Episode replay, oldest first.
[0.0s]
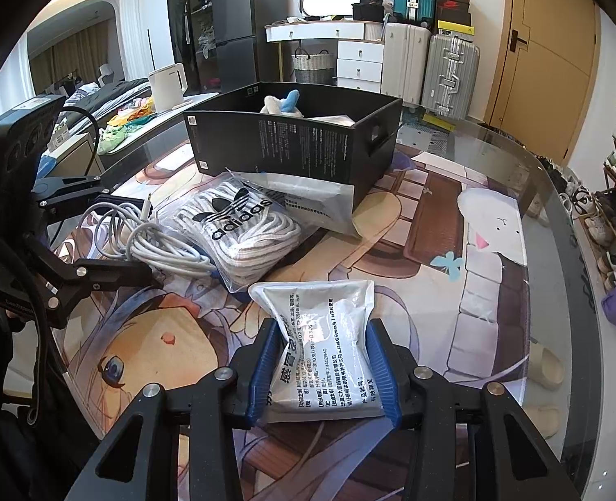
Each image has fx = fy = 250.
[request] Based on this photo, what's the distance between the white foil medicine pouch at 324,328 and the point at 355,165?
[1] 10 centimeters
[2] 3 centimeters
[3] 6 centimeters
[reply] 1
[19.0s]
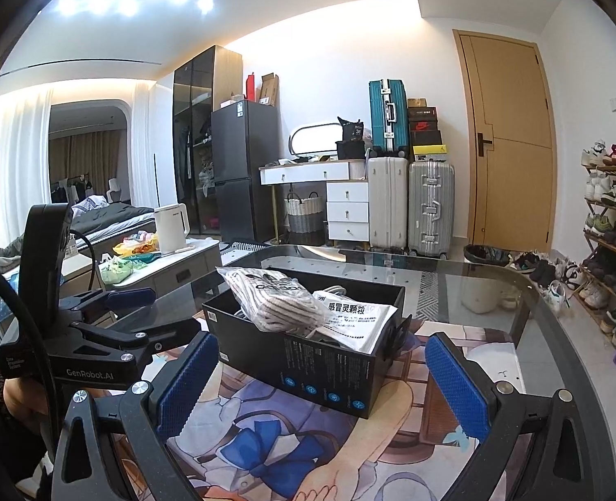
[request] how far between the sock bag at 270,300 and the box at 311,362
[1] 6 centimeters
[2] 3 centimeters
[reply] 1
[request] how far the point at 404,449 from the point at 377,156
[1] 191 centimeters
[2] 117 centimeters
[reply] 1
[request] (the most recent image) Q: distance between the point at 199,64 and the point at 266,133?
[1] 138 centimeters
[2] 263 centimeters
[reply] 1
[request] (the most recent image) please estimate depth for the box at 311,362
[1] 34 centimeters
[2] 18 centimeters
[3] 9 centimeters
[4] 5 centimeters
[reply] 2
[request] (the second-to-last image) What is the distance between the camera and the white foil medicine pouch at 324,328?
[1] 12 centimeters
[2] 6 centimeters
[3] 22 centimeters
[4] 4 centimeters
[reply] 1
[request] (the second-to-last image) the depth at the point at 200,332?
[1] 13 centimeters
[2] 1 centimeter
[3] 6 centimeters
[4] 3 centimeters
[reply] 1
